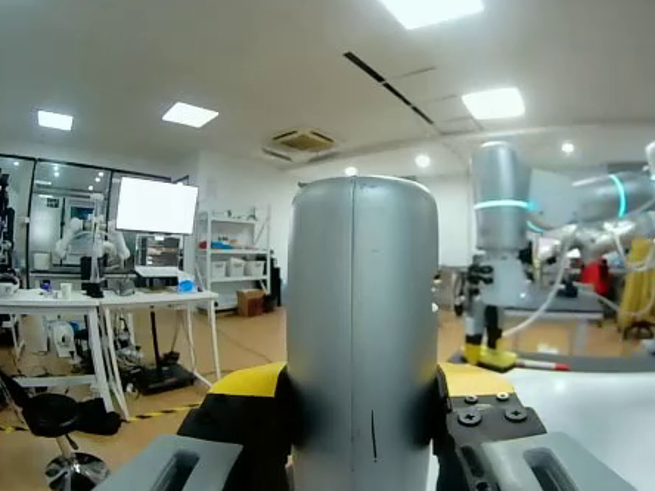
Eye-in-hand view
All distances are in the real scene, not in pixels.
[INFO] dist pixel (239, 360) to pixel (350, 65): 2.83 m
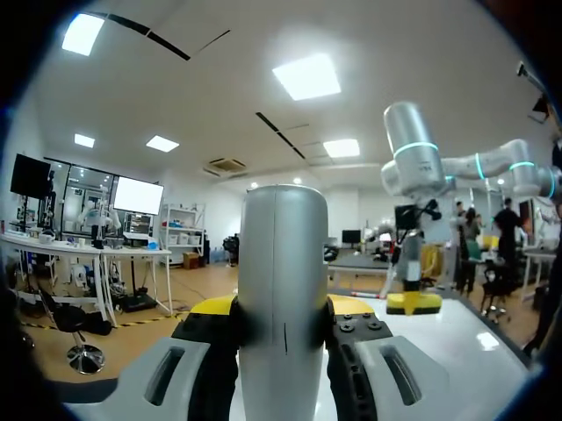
[INFO] dist pixel (154, 96) to pixel (208, 231): 4.02 m
